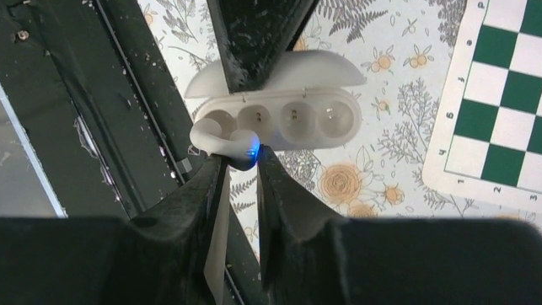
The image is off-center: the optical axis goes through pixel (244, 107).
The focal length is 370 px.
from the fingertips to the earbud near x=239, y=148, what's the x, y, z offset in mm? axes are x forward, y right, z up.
[-15, -1, 3]
